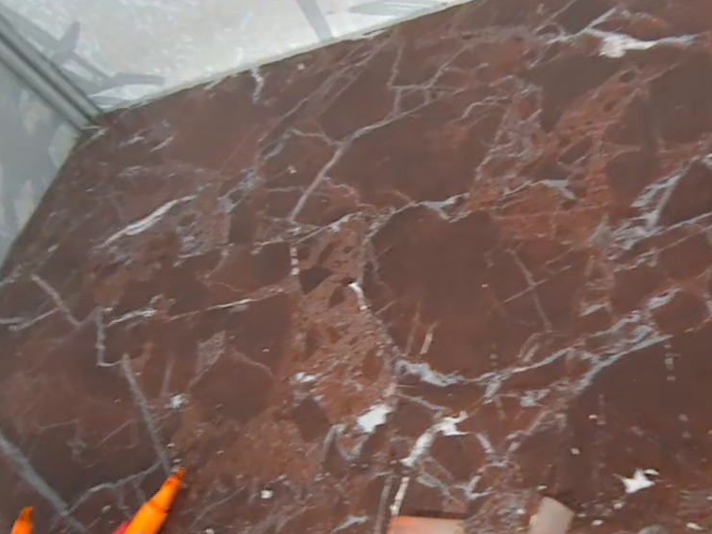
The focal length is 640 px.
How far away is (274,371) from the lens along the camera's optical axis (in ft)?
1.478

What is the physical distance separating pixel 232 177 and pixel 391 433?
32.9 cm

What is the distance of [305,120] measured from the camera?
1.995 ft

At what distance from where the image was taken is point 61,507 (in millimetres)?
493

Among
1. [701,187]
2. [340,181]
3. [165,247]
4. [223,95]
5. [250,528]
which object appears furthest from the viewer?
[223,95]

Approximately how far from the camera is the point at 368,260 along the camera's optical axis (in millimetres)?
459

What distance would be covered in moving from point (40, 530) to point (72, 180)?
0.430 metres

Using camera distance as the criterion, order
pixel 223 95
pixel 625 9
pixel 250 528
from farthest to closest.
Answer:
pixel 223 95, pixel 625 9, pixel 250 528

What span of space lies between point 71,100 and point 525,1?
61.8 centimetres

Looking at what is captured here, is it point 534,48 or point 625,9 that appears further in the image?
point 534,48

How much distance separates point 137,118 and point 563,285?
1.992 feet

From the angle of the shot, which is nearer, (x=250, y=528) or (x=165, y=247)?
(x=250, y=528)

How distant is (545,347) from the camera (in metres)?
0.343

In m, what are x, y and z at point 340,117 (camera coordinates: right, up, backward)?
(-0.009, 0.121, -0.579)

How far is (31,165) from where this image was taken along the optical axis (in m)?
0.881

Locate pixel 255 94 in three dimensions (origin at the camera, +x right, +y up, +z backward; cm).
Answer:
(-9.6, 16.4, -68.7)

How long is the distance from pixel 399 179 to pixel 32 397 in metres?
0.364

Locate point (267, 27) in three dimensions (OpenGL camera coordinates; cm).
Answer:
(-8.9, 23.9, -72.2)

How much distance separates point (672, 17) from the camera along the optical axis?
424 mm

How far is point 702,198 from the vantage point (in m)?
0.336

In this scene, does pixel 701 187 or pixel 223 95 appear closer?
pixel 701 187

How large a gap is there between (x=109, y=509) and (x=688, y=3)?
1.684 feet

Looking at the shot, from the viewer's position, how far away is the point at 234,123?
677 mm
